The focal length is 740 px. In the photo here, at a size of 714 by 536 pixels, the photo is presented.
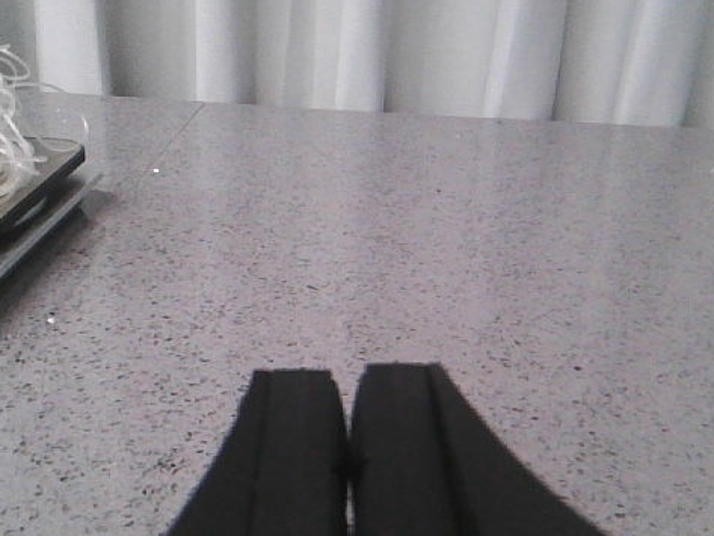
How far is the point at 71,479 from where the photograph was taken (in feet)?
0.780

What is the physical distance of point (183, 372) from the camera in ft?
0.964

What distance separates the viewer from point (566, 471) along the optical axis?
0.258 m

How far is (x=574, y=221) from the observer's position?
468 millimetres

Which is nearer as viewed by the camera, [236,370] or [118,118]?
[236,370]

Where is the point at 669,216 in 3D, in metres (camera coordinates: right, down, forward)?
(0.201, -0.034, 0.488)

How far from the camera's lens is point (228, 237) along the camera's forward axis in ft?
1.357

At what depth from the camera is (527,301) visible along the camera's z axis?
14.48 inches

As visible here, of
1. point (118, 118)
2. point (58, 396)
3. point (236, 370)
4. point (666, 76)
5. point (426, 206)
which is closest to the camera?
point (58, 396)

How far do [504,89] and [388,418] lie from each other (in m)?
0.641

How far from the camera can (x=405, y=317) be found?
0.344 meters

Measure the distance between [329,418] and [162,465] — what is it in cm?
17.0

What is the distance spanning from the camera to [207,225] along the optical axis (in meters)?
0.427

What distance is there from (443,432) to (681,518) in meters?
0.187

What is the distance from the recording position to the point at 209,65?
0.684 meters

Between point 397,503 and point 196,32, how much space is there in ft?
2.143

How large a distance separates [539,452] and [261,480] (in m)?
0.203

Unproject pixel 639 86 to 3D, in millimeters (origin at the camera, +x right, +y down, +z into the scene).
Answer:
(261, -168, 694)

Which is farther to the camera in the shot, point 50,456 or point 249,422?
point 50,456

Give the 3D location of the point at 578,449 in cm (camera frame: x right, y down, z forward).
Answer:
(7.7, 6.3, 27.0)

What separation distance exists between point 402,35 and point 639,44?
21.4cm

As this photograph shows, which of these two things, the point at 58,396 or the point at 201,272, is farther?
the point at 201,272

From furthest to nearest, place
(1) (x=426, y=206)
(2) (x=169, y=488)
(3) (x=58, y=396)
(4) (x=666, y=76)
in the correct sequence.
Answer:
(4) (x=666, y=76)
(1) (x=426, y=206)
(3) (x=58, y=396)
(2) (x=169, y=488)
